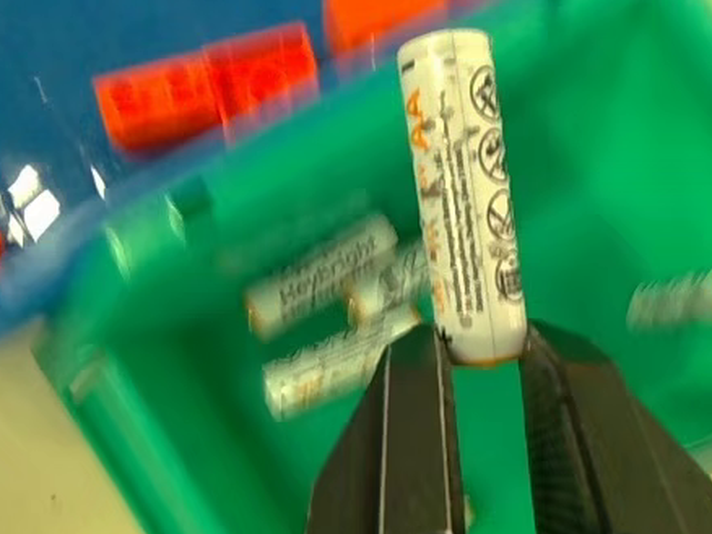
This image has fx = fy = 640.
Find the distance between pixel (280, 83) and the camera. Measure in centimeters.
18.5 cm
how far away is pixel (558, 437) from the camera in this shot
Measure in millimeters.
69 mm
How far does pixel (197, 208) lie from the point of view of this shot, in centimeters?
12.5 cm
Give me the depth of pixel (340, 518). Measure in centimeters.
6.0 cm
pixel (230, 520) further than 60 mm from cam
Yes
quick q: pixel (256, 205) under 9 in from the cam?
Yes
